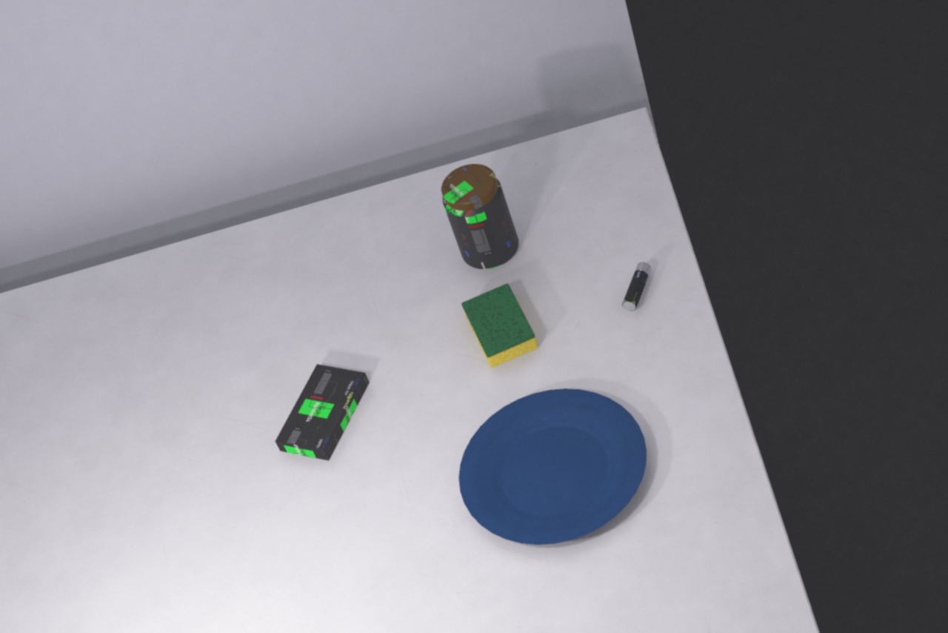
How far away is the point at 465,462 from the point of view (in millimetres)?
2286

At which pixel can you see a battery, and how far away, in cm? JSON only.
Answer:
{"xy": [636, 286], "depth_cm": 239.8}

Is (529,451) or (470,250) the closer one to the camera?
(529,451)

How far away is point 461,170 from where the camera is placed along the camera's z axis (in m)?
2.448

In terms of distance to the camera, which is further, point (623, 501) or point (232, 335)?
point (232, 335)

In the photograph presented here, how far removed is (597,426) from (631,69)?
24.42 inches

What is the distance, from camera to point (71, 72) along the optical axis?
8.339 ft

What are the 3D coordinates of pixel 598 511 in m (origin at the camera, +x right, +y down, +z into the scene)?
(0.140, 0.219, 2.200)

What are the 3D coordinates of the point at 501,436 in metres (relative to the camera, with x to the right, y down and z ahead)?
(0.033, 0.142, 2.304)

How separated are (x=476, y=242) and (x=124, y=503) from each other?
54.2cm

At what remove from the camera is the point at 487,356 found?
237.3cm

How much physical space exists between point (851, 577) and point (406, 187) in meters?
0.918

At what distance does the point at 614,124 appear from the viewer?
103.16 inches

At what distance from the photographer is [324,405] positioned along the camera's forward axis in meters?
2.387

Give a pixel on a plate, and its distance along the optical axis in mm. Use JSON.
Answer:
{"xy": [552, 466], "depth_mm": 2266}

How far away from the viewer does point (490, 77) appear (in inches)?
104.58

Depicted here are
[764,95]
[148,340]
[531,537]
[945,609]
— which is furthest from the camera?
[764,95]

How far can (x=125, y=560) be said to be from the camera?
2.331 metres

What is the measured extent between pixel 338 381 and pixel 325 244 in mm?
264
